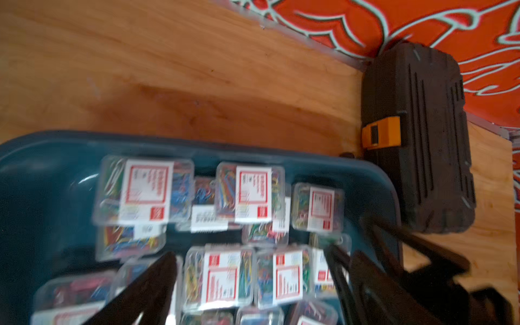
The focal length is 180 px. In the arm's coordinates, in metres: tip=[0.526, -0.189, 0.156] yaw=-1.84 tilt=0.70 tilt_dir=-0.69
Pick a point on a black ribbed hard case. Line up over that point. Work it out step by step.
Black ribbed hard case: pixel (421, 141)
Where the gripper would land: (231, 224)
Gap right in the image ~ 0.239 m
Gap up in the image ~ 0.091 m
Image right, in the arm's axes = (cos(yaw), sin(yaw)) = (cos(-1.84), sin(-1.84)) = (-0.266, -0.964)
Image up, in the arm's axes = (-sin(yaw), cos(yaw)) = (0.964, -0.266)
Move = gap right * image right + gap up * image up = 0.239 * (-0.266, -0.964) + 0.091 * (0.964, -0.266) = (0.024, -0.255) m
Goal = tip + move = (0.526, -0.189) + (0.024, -0.255) = (0.550, -0.444) m
Distance to move = sqrt(0.024**2 + (-0.255)**2) = 0.256 m
Lined up before moving (within 0.02 m)? 0.256 >= 0.02, so no
